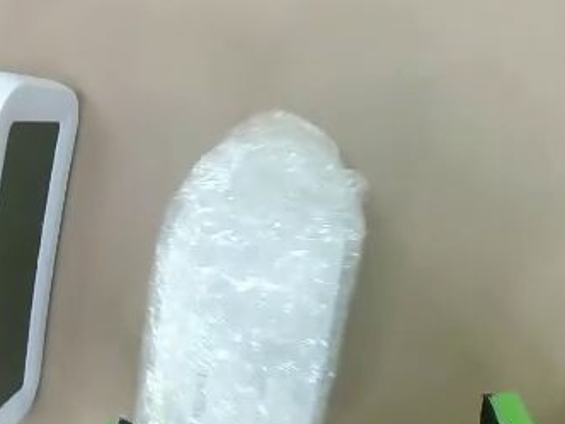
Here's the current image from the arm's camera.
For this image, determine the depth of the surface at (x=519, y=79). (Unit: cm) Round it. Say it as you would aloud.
twenty-three centimetres

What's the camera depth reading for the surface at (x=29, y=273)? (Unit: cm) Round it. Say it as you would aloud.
twenty-one centimetres

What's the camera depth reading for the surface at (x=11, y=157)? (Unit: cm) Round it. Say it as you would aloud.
eighteen centimetres

